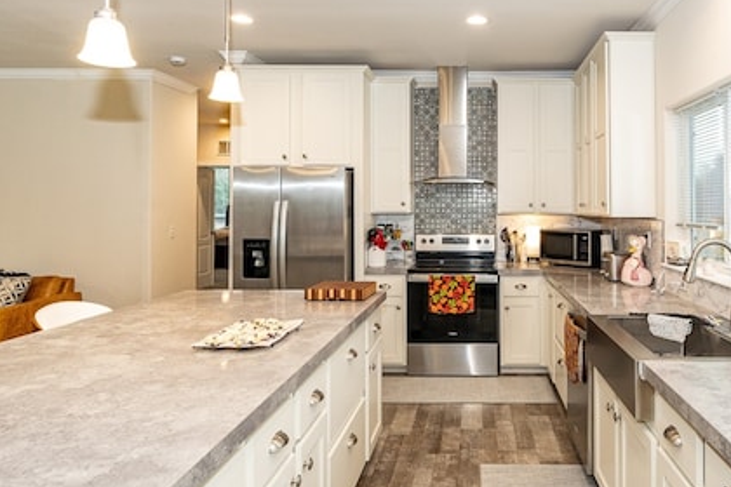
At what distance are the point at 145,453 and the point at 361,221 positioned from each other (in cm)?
353

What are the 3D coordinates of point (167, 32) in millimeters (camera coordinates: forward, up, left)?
(4002, 1527, 1406)

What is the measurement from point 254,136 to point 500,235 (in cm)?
237

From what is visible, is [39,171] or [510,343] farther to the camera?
[39,171]

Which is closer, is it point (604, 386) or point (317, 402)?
point (317, 402)

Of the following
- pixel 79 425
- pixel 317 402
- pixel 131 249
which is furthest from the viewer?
pixel 131 249

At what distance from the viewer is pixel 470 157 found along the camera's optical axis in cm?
497

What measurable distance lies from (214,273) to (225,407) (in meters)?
6.49

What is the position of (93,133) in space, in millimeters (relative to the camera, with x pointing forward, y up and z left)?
(5288, 1041, 2529)

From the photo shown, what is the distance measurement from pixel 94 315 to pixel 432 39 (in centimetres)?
287

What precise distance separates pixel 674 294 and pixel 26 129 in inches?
221

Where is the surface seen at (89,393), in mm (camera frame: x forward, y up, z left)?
(1354, -358, 650)

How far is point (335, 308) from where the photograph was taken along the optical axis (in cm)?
253

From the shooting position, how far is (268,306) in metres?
2.58

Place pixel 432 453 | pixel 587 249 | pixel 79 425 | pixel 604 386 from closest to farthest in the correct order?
pixel 79 425 → pixel 604 386 → pixel 432 453 → pixel 587 249

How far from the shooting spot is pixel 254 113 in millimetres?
4482

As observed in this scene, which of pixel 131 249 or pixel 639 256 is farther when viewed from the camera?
pixel 131 249

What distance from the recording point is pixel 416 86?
499 cm

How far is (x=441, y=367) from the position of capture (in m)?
4.44

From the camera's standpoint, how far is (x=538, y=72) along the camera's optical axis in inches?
186

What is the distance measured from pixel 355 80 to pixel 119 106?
240 centimetres

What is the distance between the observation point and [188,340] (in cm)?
190

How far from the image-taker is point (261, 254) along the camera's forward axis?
4.39 meters
